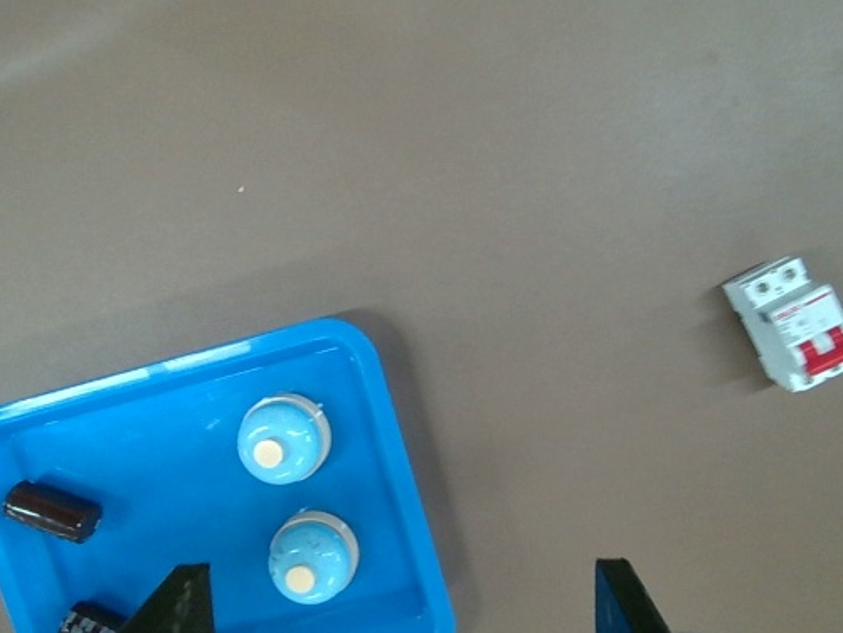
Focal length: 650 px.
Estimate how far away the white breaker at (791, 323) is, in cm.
39.1
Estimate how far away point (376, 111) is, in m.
0.443
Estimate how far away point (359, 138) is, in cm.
44.7
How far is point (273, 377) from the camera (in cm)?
47.3
